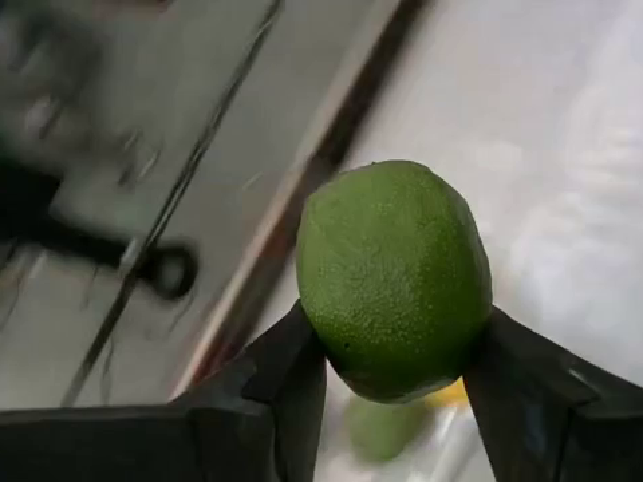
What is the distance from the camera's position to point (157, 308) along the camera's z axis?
68.96 inches

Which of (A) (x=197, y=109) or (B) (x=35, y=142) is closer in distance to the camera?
(A) (x=197, y=109)

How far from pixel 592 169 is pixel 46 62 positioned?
309.1cm

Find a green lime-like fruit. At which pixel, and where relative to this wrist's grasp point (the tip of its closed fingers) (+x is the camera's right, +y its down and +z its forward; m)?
(393, 280), offset (-0.004, -0.012, -0.023)

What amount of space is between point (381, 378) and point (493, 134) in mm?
262

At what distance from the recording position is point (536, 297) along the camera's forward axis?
10.02 inches

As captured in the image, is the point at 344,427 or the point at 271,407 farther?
the point at 344,427

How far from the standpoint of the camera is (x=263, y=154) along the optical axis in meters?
1.70

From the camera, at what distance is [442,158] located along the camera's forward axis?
12.43 inches

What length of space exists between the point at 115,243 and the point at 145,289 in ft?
1.10

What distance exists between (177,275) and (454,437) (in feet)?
5.34

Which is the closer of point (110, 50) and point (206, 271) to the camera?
point (206, 271)

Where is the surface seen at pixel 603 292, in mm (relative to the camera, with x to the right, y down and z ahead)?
(162, 30, 236)

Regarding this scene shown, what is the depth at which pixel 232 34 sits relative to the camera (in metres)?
2.00

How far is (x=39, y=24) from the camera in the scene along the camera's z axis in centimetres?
253.9

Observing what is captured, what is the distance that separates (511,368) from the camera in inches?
2.83

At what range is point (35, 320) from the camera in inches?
85.21

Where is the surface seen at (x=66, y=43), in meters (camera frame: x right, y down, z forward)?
(-1.480, -1.151, 2.635)
